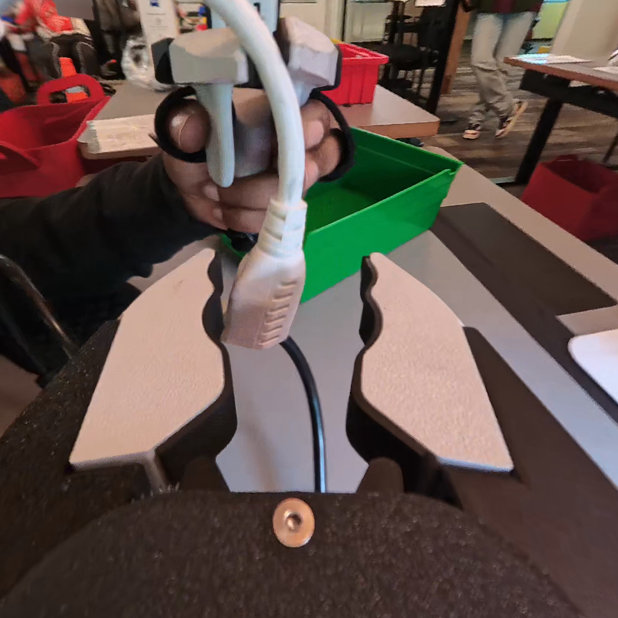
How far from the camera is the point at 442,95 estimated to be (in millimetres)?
4064

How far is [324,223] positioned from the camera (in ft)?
1.75

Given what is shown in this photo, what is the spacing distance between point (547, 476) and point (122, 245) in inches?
11.88

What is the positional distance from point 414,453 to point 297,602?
0.102 ft

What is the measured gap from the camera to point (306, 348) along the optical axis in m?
0.36

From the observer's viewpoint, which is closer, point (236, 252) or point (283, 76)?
point (283, 76)

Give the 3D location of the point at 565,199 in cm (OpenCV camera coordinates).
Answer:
(128.1, -56.4, 176.7)

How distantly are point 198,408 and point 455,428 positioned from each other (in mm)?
50

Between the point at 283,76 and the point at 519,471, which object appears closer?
the point at 519,471

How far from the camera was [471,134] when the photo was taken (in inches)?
114.64

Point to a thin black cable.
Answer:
[311,401]

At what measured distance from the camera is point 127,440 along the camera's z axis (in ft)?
0.21

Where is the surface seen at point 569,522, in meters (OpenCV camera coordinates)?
(0.039, 0.032, 0.058)

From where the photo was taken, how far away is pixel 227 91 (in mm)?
123

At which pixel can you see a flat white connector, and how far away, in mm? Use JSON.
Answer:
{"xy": [266, 302], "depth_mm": 131}

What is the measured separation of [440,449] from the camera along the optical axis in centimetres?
6.7

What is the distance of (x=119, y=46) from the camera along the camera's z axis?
2488mm

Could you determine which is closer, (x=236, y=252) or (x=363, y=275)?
(x=363, y=275)

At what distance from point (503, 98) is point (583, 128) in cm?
109.8

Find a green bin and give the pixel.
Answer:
(366, 206)
